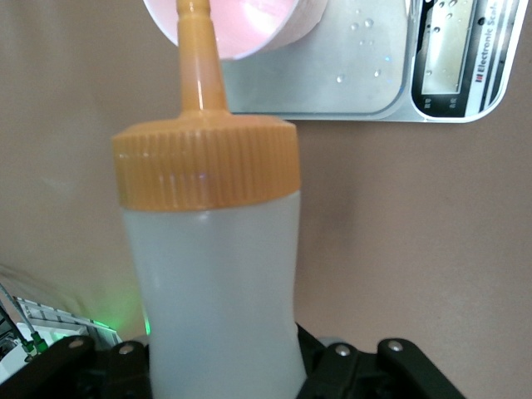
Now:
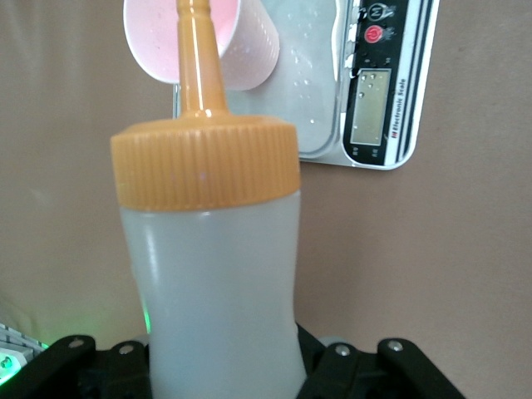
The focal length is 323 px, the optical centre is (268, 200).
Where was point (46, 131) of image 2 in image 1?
[42, 112]
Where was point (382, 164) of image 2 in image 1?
[462, 115]
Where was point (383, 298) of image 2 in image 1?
[453, 256]
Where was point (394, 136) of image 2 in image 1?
[479, 80]
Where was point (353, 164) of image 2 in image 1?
[425, 119]
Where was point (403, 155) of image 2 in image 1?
[490, 102]
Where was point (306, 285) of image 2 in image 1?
[365, 249]
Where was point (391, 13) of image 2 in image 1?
out of view
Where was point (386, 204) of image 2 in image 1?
[459, 158]
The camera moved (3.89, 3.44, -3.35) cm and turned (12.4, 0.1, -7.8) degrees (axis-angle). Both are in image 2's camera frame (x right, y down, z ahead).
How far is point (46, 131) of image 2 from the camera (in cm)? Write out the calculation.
In image 1: (42, 112)
Lens distortion: small
With the camera's turn undone = (42, 112) rotated by (-12.4, -0.1, 7.8) degrees = (60, 155)
Disparity in y = 155 - 131 = 24 px
Pixels from centre = 155 - 200 = -45 px
Depth = (focal length · move down - pixels from centre · move ahead) / disparity = (323 · 3.44 - (-45) · (-3.35)) / 24 = (1111.12 - 150.75) / 24 = 960.37 / 24 = 40.0 cm
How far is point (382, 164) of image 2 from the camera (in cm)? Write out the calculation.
In image 1: (462, 115)
Lens distortion: small
With the camera's turn undone = (462, 115) rotated by (-12.4, -0.1, 7.8) degrees = (461, 213)
Disparity in x = 461 - 382 = 79 px
Pixels from centre = 461 - 268 = 193 px
Depth = (focal length · move right - pixels from centre · move ahead) / disparity = (323 · 3.89 - 193 · (-3.35)) / 79 = (1256.47 - (-646.55)) / 79 = 1903.02 / 79 = 24.1 cm
